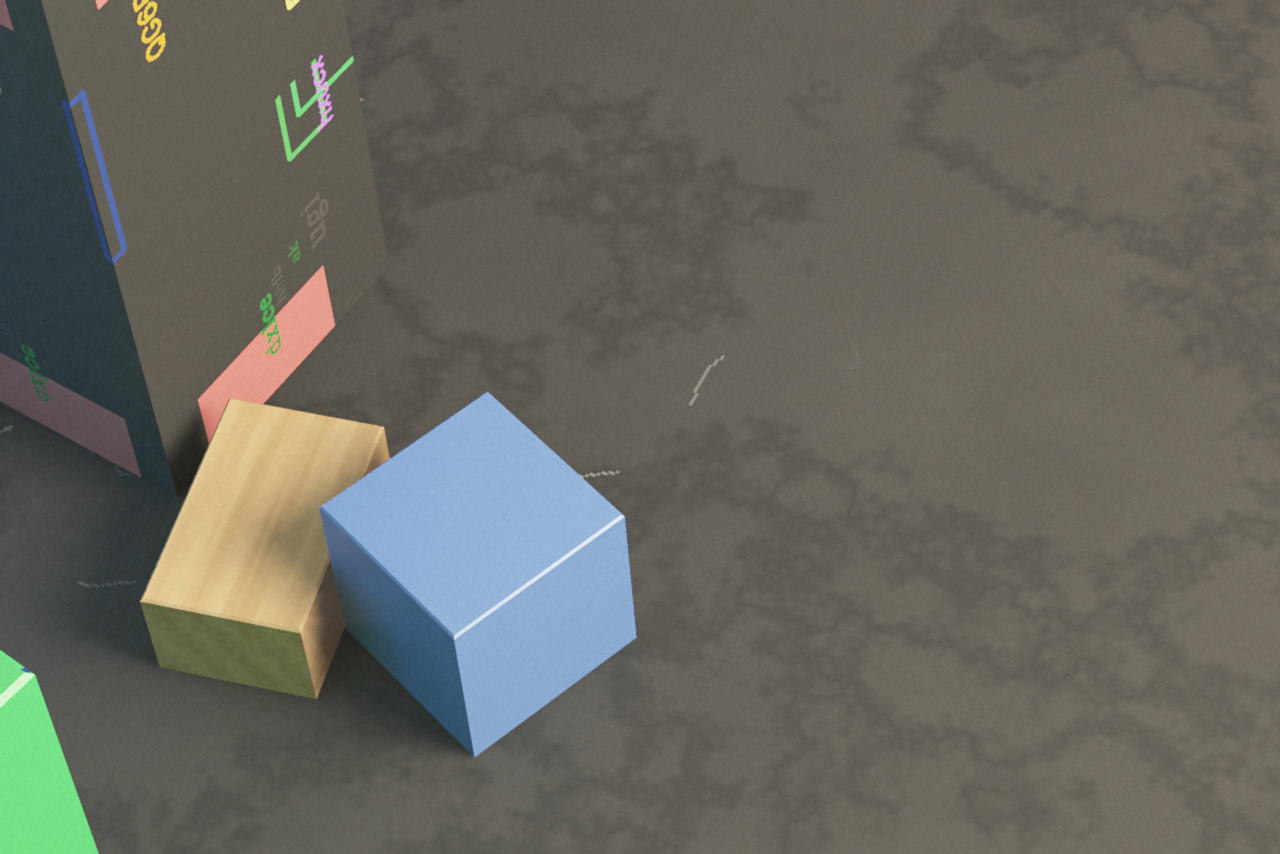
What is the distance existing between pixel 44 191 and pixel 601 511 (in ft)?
0.399

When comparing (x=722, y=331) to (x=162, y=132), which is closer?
(x=162, y=132)

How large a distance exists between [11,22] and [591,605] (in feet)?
0.515

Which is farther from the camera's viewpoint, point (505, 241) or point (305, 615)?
point (505, 241)

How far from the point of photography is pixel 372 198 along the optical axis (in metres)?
0.709

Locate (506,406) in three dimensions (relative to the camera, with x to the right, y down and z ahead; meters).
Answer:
(-0.028, -0.004, 0.703)

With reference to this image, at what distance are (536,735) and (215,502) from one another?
0.260 feet

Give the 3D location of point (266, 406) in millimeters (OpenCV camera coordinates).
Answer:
(-76, -4, 676)

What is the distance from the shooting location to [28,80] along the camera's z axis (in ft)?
1.975

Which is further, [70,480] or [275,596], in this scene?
[70,480]

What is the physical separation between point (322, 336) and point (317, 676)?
0.090 m

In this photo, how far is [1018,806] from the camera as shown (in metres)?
0.637

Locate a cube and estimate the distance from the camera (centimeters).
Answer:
(481,572), 62.6 centimeters

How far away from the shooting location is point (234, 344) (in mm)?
686

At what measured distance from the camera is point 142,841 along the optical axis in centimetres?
64.2

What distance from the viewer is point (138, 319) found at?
65.0 centimetres

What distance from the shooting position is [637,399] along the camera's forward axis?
0.703 meters

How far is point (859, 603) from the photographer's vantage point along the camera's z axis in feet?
2.190
